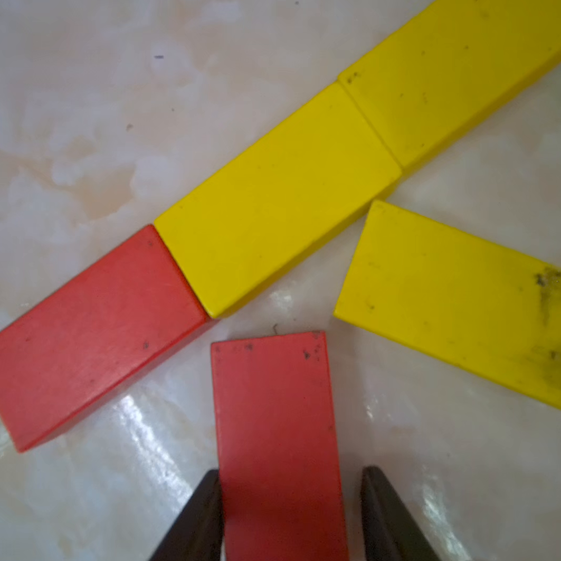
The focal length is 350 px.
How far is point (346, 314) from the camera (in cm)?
9.3
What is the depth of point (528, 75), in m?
0.094
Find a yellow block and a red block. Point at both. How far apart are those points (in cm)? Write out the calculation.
Yellow block: at (449, 293), depth: about 9.3 cm
Red block: at (287, 555), depth: about 8.2 cm
Offset across the image: about 7.0 cm
Depth offset = 9.3 - 8.2 = 1.1 cm
Total distance = sqrt(offset across the image^2 + depth offset^2) = sqrt(7.0^2 + 1.1^2) = 7.1 cm
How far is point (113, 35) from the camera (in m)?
0.118
